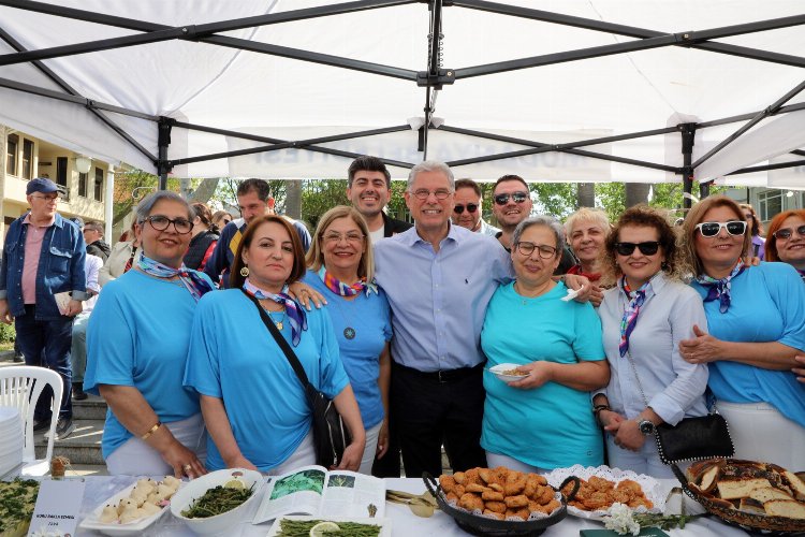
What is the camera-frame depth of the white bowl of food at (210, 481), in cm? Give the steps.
Edges: (170, 502), (258, 502)
Real span across the line of sight ≈ 28.9 cm
Apparent span = 258 - 170 = 88 px
Focal length ≈ 530 px
Depth = focal length · real span / apparent span = 530 · 28.9 / 88 = 174.1 cm
